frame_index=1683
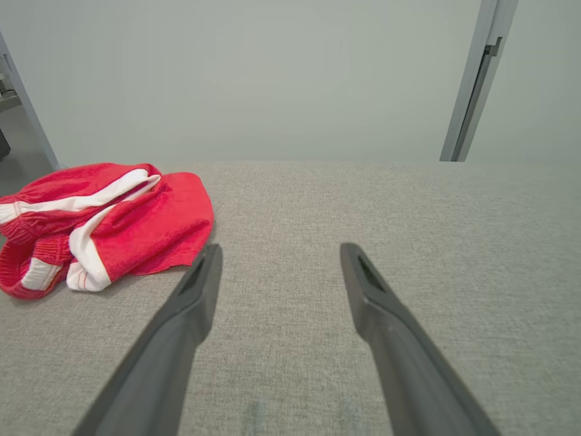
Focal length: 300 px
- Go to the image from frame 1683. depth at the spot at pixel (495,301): 20.0 centimetres
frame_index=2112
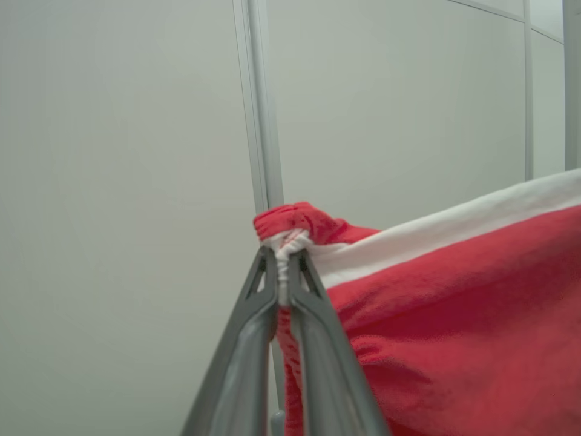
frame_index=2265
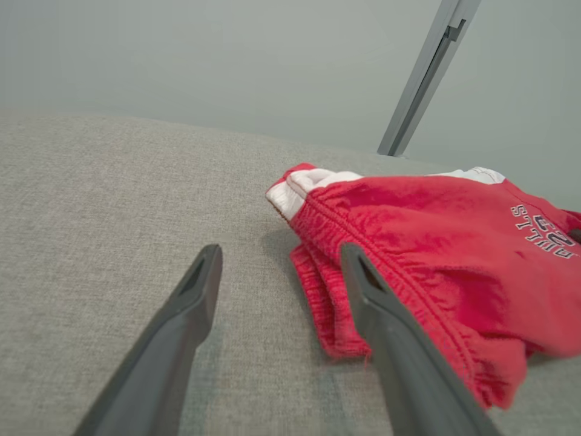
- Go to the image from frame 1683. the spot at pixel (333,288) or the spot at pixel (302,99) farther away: the spot at pixel (302,99)
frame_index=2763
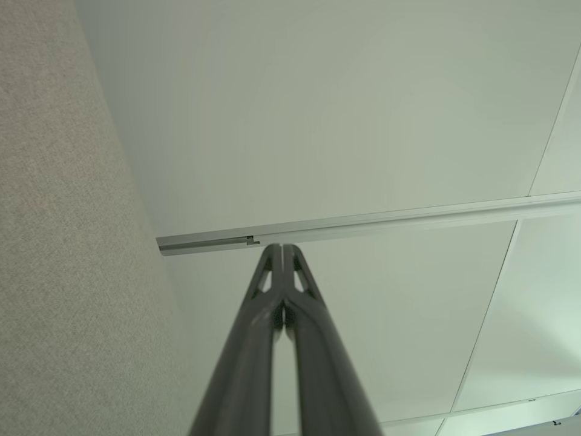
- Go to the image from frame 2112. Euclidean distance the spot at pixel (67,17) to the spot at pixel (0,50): 10.8 centimetres
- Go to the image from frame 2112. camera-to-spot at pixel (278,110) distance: 63.0 centimetres
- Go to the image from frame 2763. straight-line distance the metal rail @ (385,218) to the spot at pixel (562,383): 119.0 centimetres
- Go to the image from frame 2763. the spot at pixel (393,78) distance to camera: 61.7 centimetres
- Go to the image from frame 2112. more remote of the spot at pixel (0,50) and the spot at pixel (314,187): the spot at pixel (314,187)
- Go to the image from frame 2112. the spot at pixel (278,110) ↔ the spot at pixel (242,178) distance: 16.4 centimetres
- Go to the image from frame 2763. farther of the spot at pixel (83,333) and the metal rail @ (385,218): the metal rail @ (385,218)
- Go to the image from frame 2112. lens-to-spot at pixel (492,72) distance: 95.4 centimetres
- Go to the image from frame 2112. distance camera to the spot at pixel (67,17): 45.0 centimetres
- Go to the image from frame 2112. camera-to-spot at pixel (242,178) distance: 60.3 centimetres
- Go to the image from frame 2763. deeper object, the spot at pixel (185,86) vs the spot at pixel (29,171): the spot at pixel (185,86)
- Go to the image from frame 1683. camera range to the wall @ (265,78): 63.4 centimetres
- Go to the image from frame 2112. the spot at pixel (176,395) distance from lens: 55.7 centimetres
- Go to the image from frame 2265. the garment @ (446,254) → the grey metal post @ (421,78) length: 54.3 centimetres
